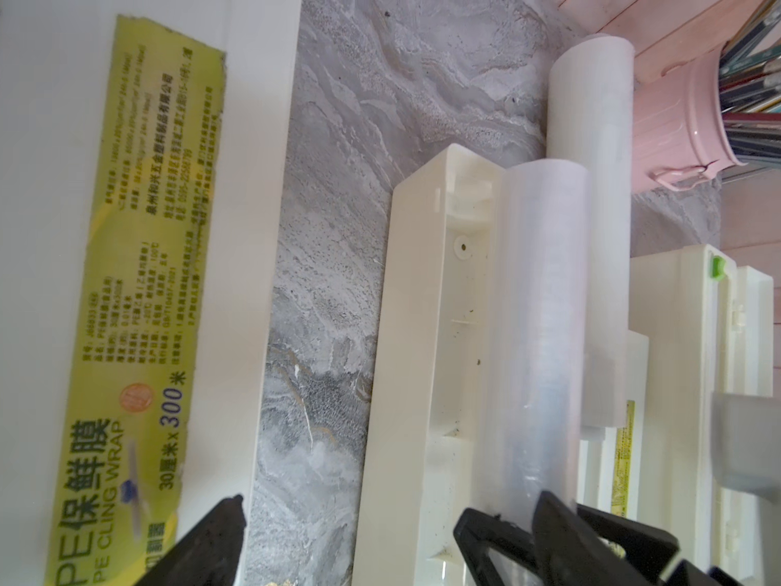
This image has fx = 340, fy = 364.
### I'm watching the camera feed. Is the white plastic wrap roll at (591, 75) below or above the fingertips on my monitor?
Above

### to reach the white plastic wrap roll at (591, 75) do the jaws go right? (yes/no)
Yes

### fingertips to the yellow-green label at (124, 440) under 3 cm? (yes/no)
No

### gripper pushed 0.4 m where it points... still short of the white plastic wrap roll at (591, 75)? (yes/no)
No

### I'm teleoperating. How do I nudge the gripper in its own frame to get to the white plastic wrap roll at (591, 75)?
Right by 17.2 cm, up by 12.5 cm, forward by 27.9 cm

